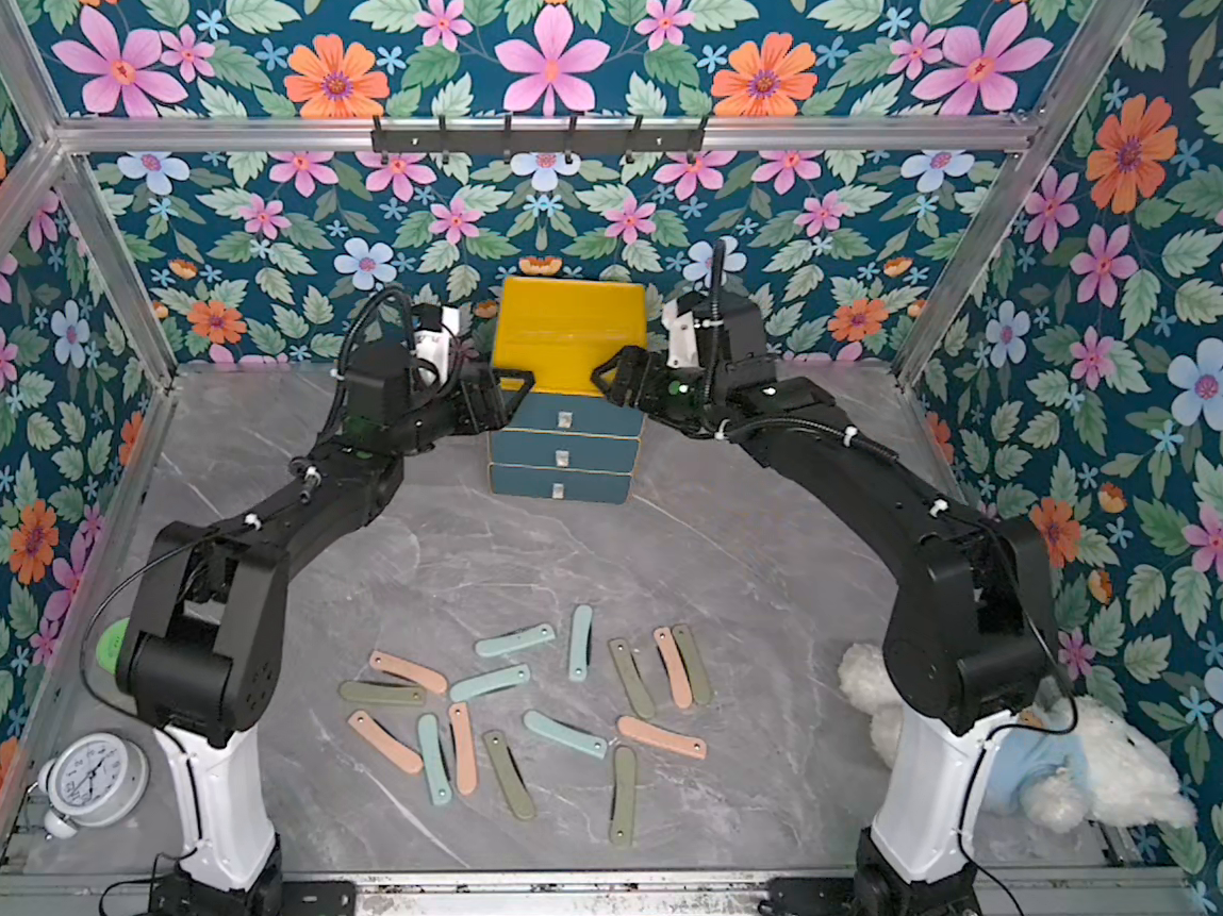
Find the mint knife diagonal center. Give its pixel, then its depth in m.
(534, 719), 0.878 m
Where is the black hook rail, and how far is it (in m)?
(445, 143), 0.936 m
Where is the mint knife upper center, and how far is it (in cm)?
(544, 633), 93.8 cm
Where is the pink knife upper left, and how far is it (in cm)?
(396, 665), 91.3 cm
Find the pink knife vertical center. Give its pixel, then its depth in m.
(459, 712), 0.880 m
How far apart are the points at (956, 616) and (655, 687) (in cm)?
44.1
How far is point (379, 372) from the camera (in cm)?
72.7
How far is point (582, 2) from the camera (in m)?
0.84
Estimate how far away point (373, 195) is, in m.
1.03
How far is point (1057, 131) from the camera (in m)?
0.93
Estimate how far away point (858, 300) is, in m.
1.17
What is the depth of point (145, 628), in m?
0.53
